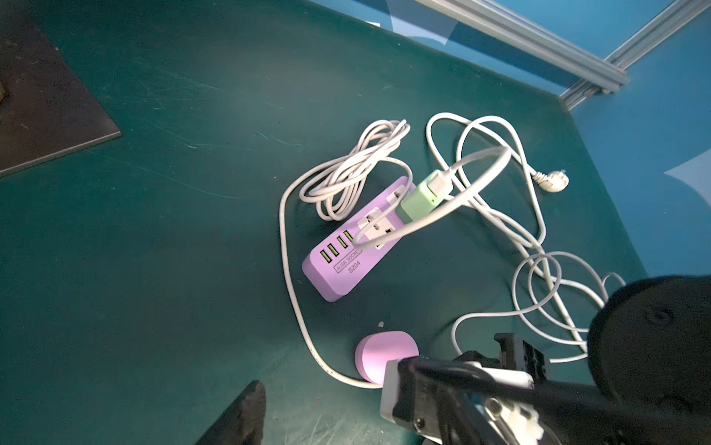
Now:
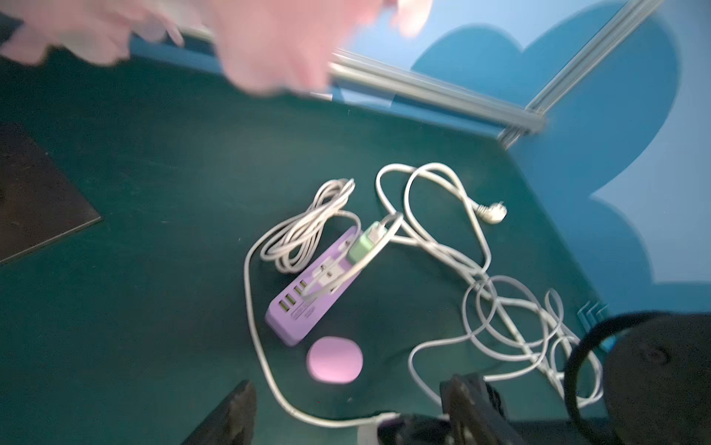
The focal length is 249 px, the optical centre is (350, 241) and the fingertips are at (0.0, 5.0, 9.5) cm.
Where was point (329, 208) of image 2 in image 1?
[379, 150]
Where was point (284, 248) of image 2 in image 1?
[330, 189]
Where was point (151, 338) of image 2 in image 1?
[178, 276]
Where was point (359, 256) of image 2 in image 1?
[418, 210]
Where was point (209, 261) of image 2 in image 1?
[241, 198]
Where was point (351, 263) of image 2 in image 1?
[403, 218]
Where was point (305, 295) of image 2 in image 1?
[351, 247]
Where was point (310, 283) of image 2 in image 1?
[356, 234]
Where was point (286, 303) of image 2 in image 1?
[328, 254]
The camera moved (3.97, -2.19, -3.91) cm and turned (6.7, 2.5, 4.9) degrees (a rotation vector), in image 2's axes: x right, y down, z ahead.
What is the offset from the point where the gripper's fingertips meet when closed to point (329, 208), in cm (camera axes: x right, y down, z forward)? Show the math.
In image 1: (379, 150)
Lens distortion: small
With the camera's turn undone = (379, 150) rotated by (-6.7, -2.5, -4.9) degrees = (361, 180)
Parallax in x = 361 − 329 = 32 px
Pixels from centre = 361 − 350 = 11 px
Depth = (focal length × move right − pixels from centre × move ahead) / parallax = (249 × 3.97 − 11 × (-3.91)) / 32 = (988.53 − (-43.01)) / 32 = 1031.54 / 32 = 32.2 cm
Right of the camera ≈ -2.8 cm
Down from the camera ≈ -4.0 cm
From the fingertips = (right, down, depth) − fingertips = (-2.8, -4.0, 32.2) − (0.0, 5.0, 9.5) = (-2.8, -9.0, 22.7) cm
Between the fingers? no
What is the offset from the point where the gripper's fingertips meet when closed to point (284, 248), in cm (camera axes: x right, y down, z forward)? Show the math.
In image 1: (330, 189)
Lens distortion: small
With the camera's turn undone = (330, 189) rotated by (-6.7, -2.5, -4.9) degrees = (316, 221)
Parallax in x = 316 − 284 = 32 px
Pixels from centre = 316 − 350 = -34 px
Depth = (focal length × move right − pixels from centre × move ahead) / parallax = (249 × 3.97 − (-34) × (-3.91)) / 32 = (988.53 − 132.94) / 32 = 855.59 / 32 = 26.7 cm
Right of the camera = (x − centre x) × depth / focal length = (284 − 350) × 26.7 / 249 = -7.1 cm
Down from the camera = (y − centre y) × depth / focal length = (248 − 241) × 26.7 / 249 = 0.8 cm
From the fingertips = (right, down, depth) − fingertips = (-7.1, 0.8, 26.7) − (0.0, 5.0, 9.5) = (-7.1, -4.2, 17.2) cm
Between the fingers? no
